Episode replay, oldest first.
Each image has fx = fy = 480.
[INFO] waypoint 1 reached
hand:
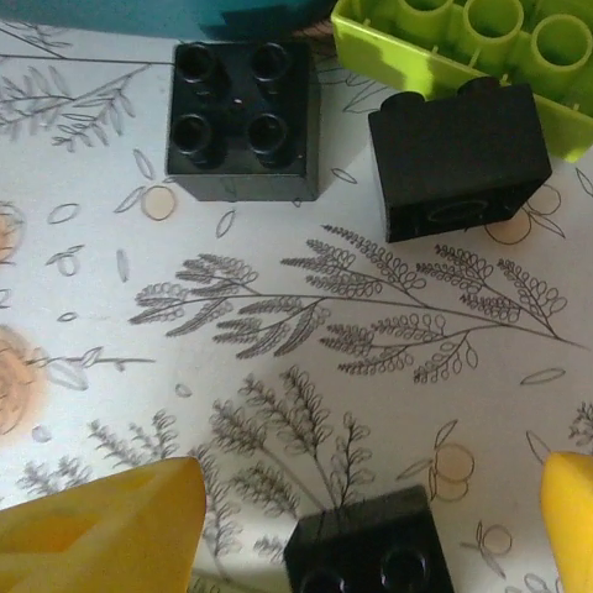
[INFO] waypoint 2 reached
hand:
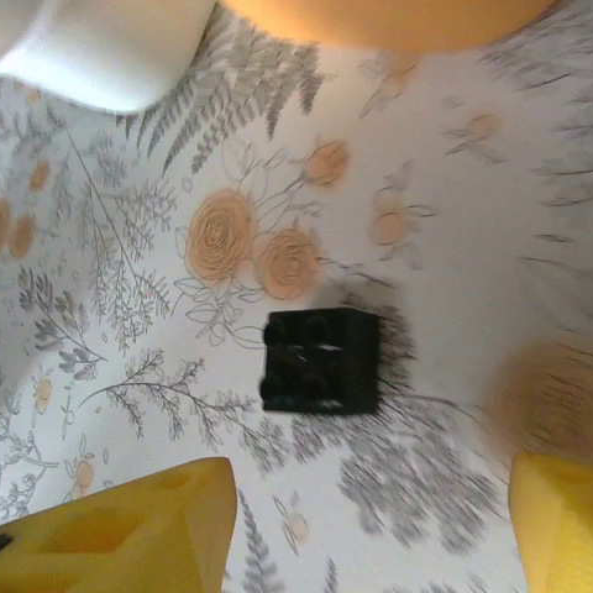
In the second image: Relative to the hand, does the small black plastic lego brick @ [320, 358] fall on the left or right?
left
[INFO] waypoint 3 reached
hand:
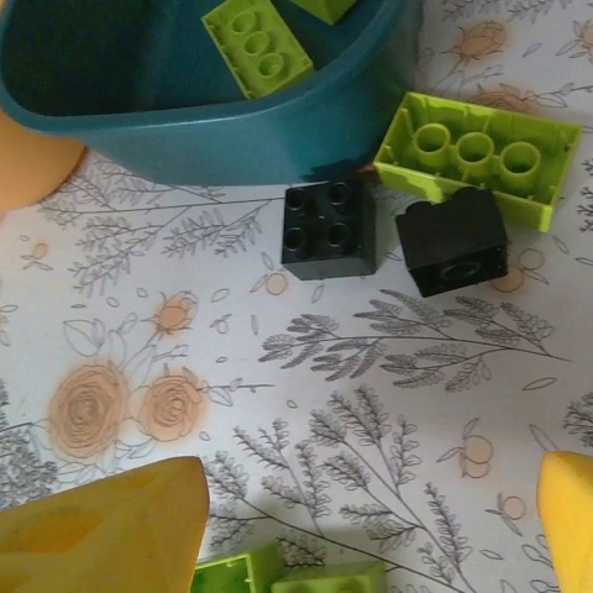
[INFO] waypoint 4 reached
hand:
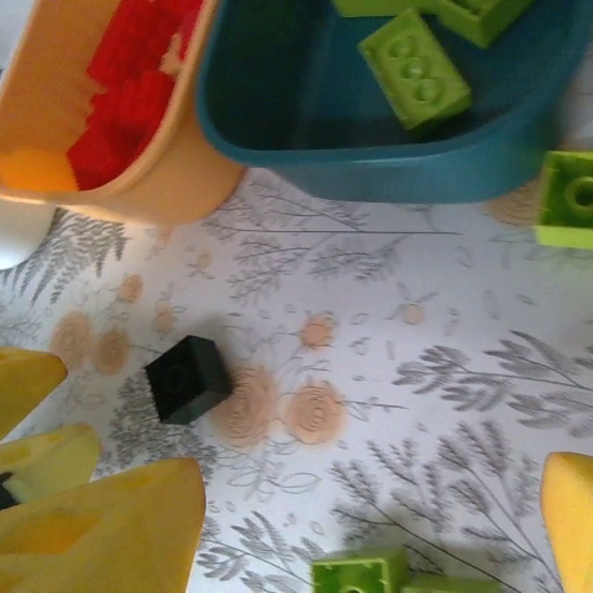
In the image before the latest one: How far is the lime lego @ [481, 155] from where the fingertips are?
12.2 cm
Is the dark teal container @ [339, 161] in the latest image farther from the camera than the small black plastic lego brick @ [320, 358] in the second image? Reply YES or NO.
YES
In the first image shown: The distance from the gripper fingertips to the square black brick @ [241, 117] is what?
8.1 cm
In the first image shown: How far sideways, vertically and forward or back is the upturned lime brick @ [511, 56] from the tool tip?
right: 3.2 cm; up: 7.5 cm; forward: 5.0 cm
